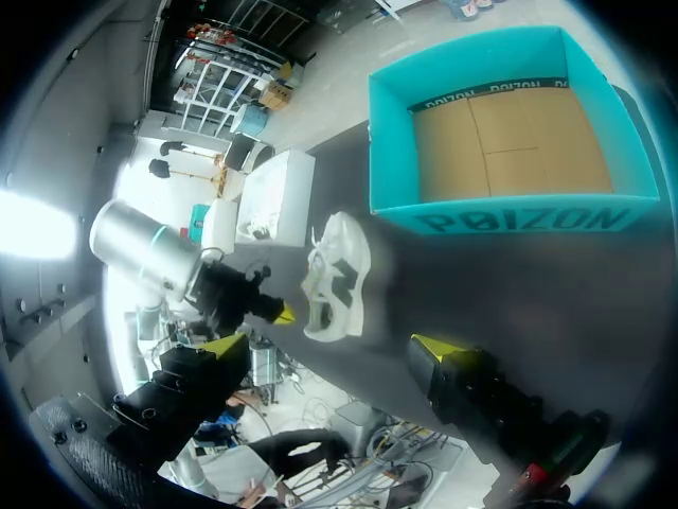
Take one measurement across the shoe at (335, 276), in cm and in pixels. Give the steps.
Actual span ≈ 28.1 cm
Opposite edges: (327, 342), (343, 212)
Span in the image = √((343 − 327)² + (342 − 212)²) = 131 px
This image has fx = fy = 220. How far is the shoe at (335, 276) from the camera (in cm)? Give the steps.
Depth = focal length × actual span ÷ span in the image = 220 × 28.1 ÷ 131 = 47.2 cm
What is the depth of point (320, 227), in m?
0.619
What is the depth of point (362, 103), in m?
1.631
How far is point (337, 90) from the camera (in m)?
1.915
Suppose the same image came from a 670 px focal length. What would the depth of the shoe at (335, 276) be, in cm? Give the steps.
Depth = focal length × actual span ÷ span in the image = 670 × 28.1 ÷ 131 = 143.7 cm
